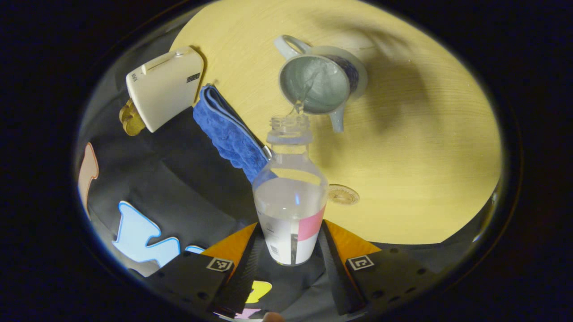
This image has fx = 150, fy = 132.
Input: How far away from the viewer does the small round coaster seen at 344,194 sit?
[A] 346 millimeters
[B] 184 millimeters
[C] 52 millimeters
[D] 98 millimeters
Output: A
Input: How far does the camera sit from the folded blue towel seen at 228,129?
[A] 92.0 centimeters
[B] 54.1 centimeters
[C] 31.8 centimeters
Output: C
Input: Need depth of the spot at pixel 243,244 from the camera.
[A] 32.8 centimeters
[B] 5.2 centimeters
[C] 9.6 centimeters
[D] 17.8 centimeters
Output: C
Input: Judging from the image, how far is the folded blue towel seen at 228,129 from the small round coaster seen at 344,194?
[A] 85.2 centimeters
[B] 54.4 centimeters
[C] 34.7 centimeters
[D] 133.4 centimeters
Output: C
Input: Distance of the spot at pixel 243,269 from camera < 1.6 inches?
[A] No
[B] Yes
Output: A
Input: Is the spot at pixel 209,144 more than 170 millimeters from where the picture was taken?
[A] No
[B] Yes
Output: B
